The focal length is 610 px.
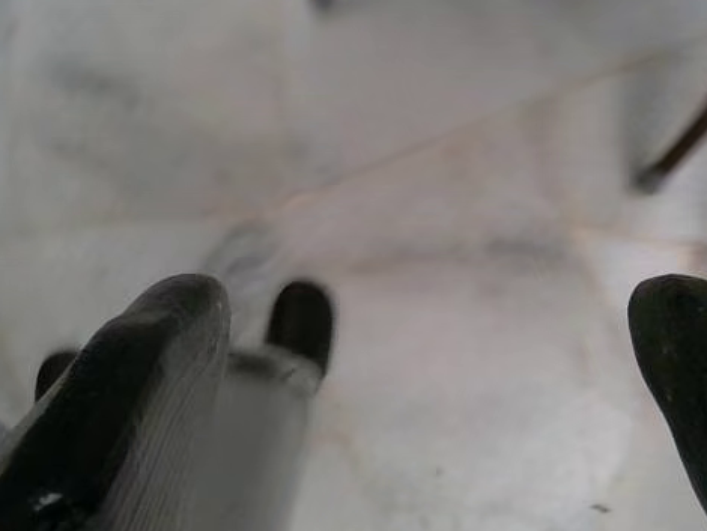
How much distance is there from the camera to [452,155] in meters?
0.669

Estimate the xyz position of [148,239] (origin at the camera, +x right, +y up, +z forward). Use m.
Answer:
(-0.223, 0.028, 0.655)

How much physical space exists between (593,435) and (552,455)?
0.146ft

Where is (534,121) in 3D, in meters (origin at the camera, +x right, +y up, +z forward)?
(0.194, 0.156, 0.661)

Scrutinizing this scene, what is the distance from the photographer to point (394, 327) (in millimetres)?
626

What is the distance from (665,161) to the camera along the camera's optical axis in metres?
0.647

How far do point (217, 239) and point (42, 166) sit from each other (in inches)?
8.30

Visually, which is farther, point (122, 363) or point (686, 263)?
point (686, 263)

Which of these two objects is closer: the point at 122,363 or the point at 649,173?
the point at 122,363

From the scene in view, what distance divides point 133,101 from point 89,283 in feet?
0.669

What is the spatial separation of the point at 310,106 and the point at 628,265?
0.369 metres

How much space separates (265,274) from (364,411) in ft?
0.585

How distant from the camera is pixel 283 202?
65.9 centimetres

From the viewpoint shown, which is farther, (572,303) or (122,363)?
(572,303)

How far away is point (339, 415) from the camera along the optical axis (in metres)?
0.625

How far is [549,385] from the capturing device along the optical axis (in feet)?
2.047

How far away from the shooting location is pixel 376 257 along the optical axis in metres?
0.671

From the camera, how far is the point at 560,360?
2.049 feet

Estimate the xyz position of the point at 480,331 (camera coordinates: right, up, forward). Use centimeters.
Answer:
(12.7, -6.7, 62.5)

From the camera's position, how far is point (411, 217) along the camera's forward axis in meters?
0.672

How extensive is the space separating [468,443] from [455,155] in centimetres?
30.2
